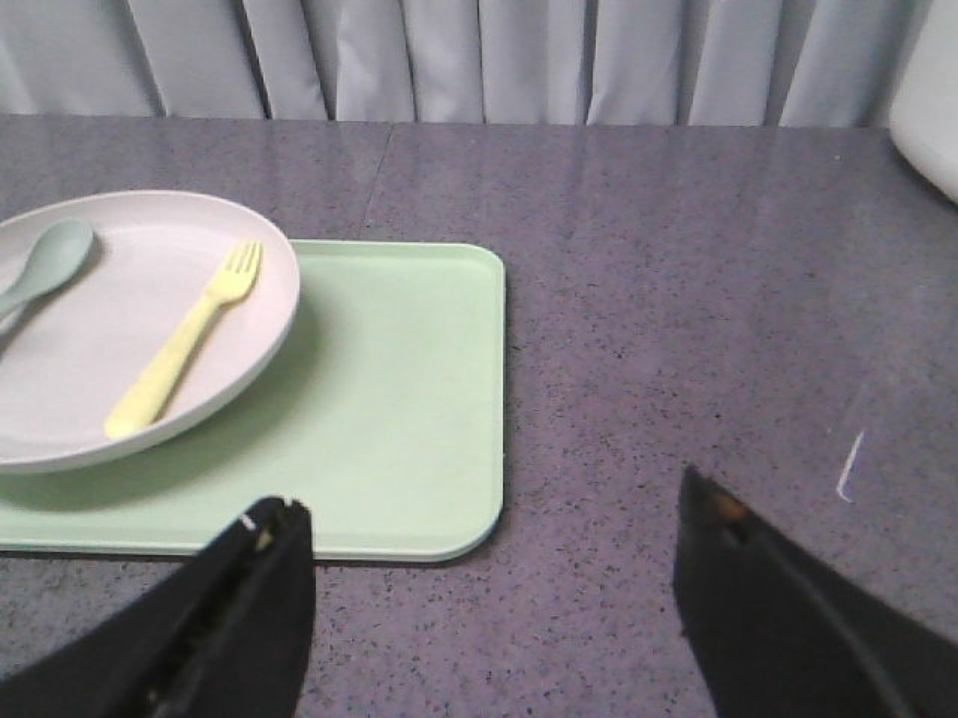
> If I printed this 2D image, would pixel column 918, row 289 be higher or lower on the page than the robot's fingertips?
Pixel column 918, row 289 is higher in the 2D image.
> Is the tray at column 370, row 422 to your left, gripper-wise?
Yes
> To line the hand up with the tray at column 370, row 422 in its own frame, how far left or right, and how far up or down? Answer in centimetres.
Aligning the claw with the tray at column 370, row 422 in the end effector's frame takes 6.2 cm to the left and 11.3 cm down.
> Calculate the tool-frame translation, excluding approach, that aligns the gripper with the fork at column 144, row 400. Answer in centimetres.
The in-plane displacement from the gripper axis to the fork at column 144, row 400 amounts to 18.8 cm to the left and 10.4 cm down.
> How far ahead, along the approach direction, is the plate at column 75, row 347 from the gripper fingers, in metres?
0.322 m forward.
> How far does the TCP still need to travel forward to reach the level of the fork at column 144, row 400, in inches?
10.9 in forward.
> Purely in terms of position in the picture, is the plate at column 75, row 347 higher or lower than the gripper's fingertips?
The plate at column 75, row 347 is higher in the picture.
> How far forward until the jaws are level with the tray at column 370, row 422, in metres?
About 0.265 m, forward only.
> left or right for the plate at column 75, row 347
Looks like left.
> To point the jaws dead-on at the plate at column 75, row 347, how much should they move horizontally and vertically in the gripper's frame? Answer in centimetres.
You'd move 24.7 cm to the left and 9.1 cm down.
